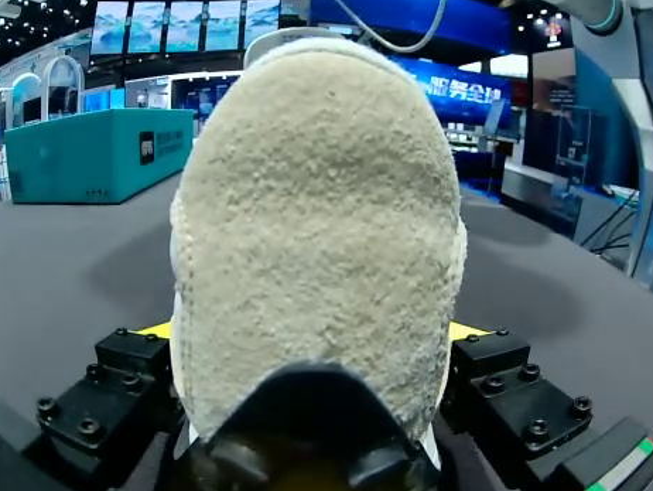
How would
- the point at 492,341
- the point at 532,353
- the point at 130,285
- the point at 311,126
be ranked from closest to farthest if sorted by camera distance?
the point at 311,126 < the point at 492,341 < the point at 532,353 < the point at 130,285

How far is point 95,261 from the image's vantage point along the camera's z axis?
0.688 feet

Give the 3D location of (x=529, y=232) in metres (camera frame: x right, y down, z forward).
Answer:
(0.257, -0.009, 0.318)

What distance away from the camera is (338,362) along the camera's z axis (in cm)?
5.5

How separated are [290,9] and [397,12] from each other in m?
3.318

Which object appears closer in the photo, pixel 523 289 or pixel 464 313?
pixel 464 313

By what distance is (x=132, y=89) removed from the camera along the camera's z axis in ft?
13.033

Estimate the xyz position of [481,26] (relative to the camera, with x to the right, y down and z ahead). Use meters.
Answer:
(1.507, -2.037, 1.997)

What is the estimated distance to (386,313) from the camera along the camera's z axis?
58mm

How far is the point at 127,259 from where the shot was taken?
0.221 m

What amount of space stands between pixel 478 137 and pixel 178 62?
4.800 metres

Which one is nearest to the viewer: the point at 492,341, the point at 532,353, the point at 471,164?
the point at 492,341

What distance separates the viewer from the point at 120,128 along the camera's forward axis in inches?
13.04

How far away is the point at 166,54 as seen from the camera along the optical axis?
12.698 ft

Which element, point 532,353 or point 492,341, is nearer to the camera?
point 492,341

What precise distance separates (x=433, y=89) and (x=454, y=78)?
0.793ft

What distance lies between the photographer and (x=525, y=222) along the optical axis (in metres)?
0.356

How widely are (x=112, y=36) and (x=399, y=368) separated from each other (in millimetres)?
6240

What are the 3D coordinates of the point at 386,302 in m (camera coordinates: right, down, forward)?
(0.012, 0.011, 0.058)

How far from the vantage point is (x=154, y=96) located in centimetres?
409.5

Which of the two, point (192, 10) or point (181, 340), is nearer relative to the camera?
point (181, 340)

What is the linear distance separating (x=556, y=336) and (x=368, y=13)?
244.5 centimetres

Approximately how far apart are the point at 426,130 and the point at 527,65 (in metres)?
5.146
